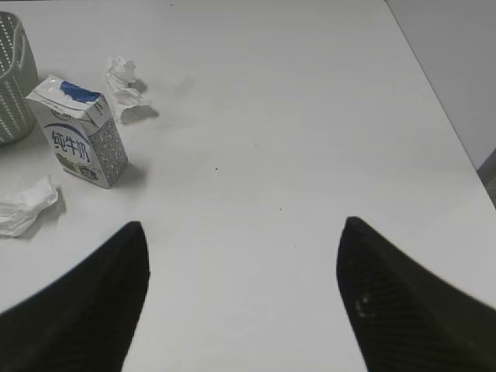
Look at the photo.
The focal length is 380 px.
**Move the jaws to point at the basket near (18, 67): how far each way (metres)?**
0.251 m left; 0.001 m up

**How far to go forward till I'm level with the basket (metres)?**
About 0.351 m

